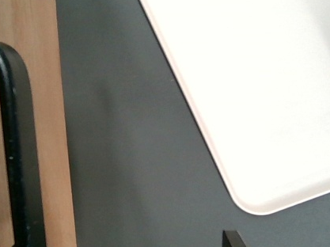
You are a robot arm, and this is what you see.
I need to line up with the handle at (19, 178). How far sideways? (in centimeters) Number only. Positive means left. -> 3.8
